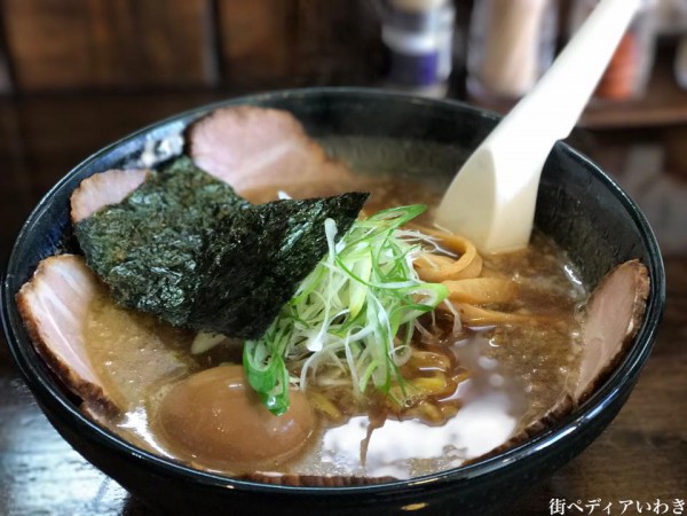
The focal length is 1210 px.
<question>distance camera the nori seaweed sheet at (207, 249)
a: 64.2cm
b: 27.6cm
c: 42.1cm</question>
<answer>c</answer>
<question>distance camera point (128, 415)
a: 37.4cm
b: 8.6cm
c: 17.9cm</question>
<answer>a</answer>
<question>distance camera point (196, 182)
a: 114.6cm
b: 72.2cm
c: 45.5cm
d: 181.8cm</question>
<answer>c</answer>
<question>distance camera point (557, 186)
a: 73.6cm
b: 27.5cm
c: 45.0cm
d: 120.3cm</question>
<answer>c</answer>
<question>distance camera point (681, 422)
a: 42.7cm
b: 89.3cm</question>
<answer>a</answer>
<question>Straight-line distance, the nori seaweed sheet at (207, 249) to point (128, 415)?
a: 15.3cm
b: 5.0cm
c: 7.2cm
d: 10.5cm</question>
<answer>c</answer>
